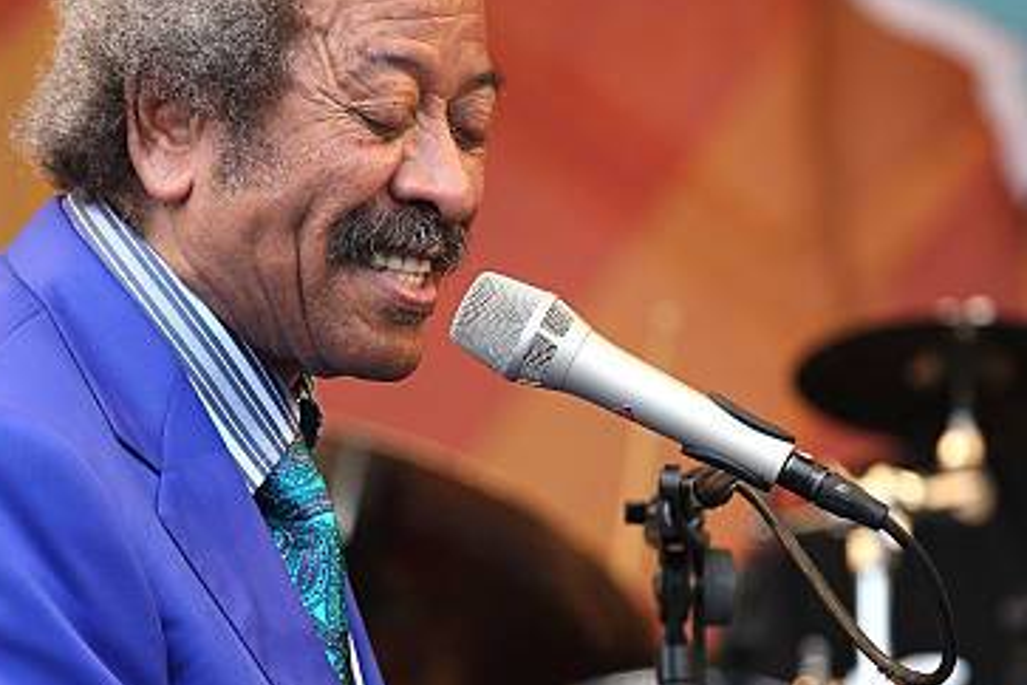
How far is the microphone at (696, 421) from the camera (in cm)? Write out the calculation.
Edge pixels: (457, 305), (898, 524)
Real span across the view ≈ 21.3 cm
Span in pixels = √((898 − 457)² + (524 − 305)²) = 492 px
Focal length ≈ 10130 px
Depth = focal length × real span / span in pixels = 10130 × 21.3 / 492 = 438.6 cm
